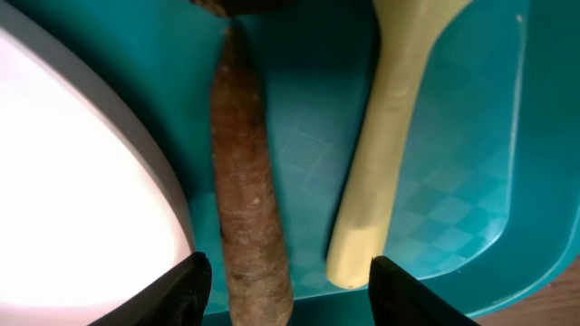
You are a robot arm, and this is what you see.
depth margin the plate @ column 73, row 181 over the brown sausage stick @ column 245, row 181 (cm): 2.0
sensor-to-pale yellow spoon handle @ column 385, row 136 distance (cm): 8.7
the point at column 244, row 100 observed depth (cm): 7.4
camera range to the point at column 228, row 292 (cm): 10.8
